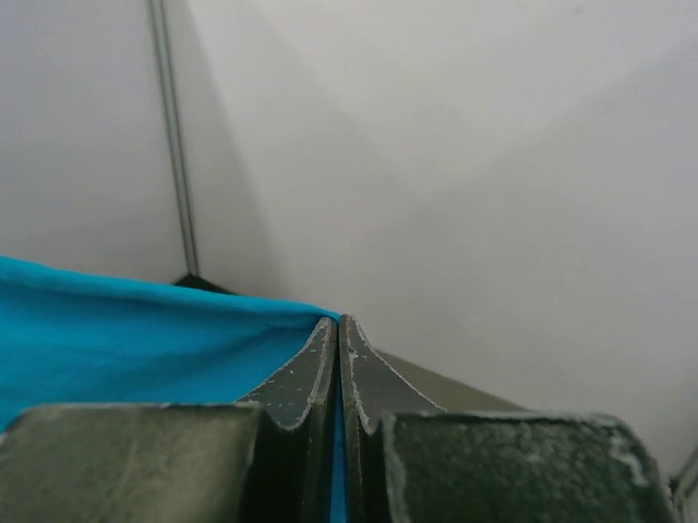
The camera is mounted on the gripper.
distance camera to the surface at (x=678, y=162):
0.586 m.
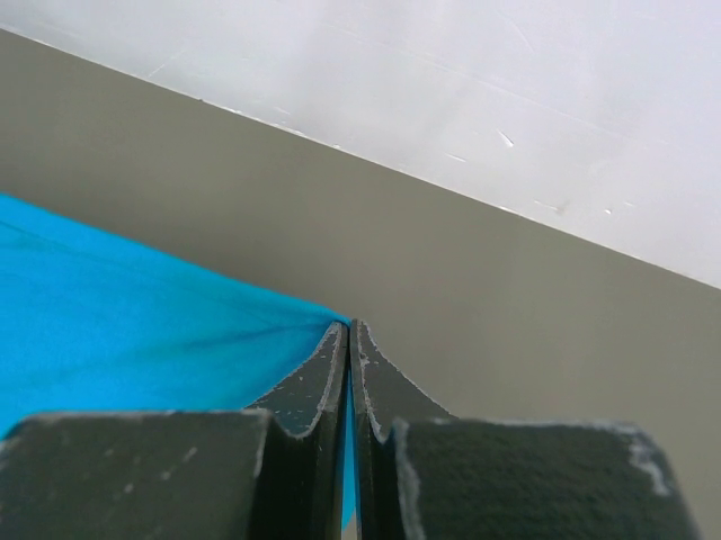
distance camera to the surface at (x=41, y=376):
0.244 m.
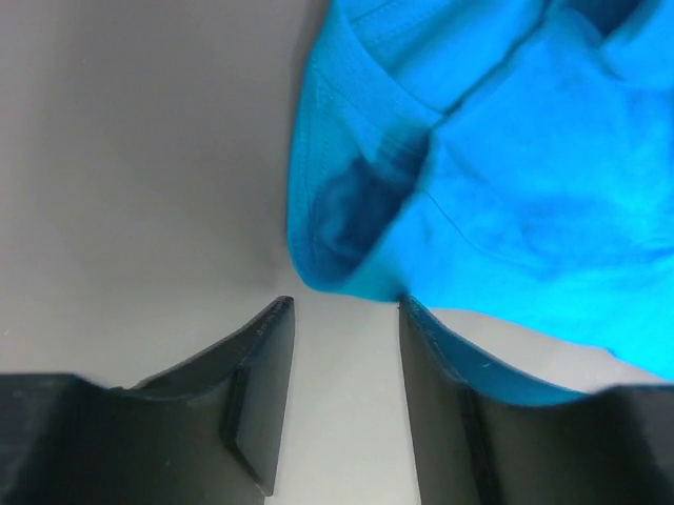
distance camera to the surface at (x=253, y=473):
0.089 m.
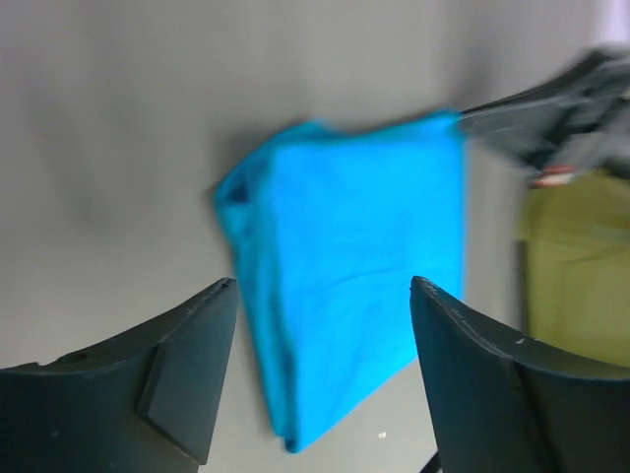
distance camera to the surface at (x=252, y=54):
0.200 m.
